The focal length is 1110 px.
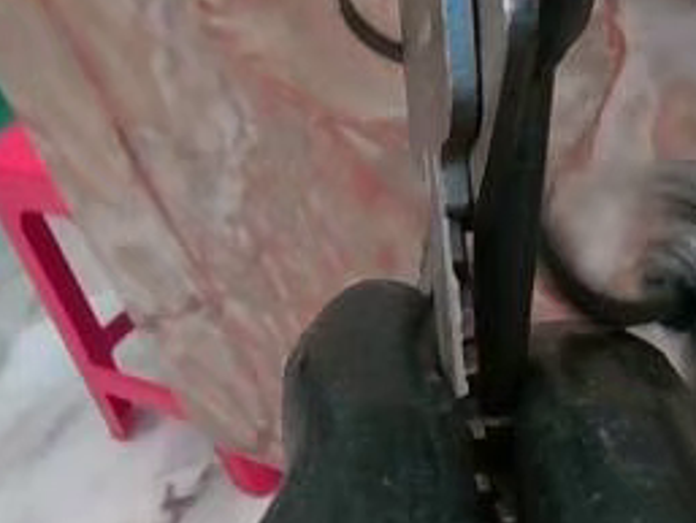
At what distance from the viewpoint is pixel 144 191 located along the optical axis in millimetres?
812

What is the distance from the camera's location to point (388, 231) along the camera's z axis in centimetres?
64.8

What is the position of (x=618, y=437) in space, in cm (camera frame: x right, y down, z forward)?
(1.8, 1.2, 7.2)

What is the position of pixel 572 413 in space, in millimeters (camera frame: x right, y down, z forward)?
(16, 11, 75)

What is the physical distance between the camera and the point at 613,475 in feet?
0.225

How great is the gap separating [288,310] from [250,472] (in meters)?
0.540

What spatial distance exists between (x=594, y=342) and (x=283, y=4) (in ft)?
1.710

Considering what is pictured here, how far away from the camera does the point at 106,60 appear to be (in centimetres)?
73.3

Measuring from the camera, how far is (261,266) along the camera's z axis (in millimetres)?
768

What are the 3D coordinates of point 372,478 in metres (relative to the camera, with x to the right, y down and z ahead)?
(0.002, 0.014, 0.069)

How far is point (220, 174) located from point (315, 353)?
65.1 centimetres

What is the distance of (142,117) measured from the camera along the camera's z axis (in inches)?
29.50

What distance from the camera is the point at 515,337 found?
8.1 centimetres

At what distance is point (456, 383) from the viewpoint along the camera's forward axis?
8.2 cm

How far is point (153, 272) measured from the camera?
2.904ft
